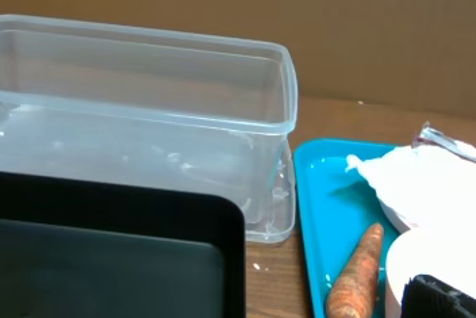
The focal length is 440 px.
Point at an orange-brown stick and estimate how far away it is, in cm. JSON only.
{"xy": [350, 302], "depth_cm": 26.9}
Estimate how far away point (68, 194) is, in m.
0.332
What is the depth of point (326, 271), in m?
0.328
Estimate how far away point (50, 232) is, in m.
0.343
